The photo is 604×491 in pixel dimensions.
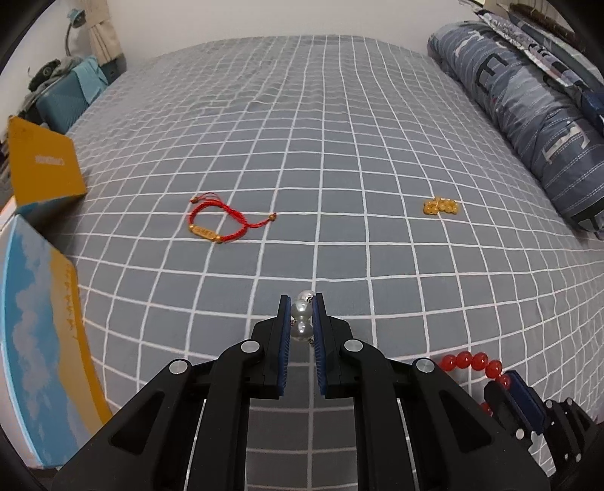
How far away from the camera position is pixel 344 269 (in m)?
0.204

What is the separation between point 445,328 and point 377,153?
253 mm

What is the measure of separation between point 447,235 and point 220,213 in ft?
0.838

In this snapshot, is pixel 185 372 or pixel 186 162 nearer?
pixel 185 372

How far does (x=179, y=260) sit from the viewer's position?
0.205m

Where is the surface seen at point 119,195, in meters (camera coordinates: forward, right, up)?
(0.260, -0.267, 0.078)

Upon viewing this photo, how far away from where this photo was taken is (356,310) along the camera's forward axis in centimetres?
18.2

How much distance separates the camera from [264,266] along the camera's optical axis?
20.4 centimetres

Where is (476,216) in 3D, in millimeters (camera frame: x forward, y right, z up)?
(245, 237, 43)

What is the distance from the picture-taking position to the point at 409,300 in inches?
7.33

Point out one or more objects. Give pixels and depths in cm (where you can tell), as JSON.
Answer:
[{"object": "orange-yellow cardboard box", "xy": [41, 162]}, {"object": "gold bar charm", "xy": [204, 232], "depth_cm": 21.8}, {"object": "bed", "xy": [339, 159], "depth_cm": 29.5}]

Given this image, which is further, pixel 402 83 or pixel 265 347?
pixel 402 83

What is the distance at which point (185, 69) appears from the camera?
544 millimetres

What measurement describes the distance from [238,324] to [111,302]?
0.145 metres

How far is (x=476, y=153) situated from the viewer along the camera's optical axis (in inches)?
13.35

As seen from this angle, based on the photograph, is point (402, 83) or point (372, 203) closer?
point (372, 203)

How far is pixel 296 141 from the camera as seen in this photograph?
317 millimetres

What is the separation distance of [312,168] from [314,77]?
1.321ft
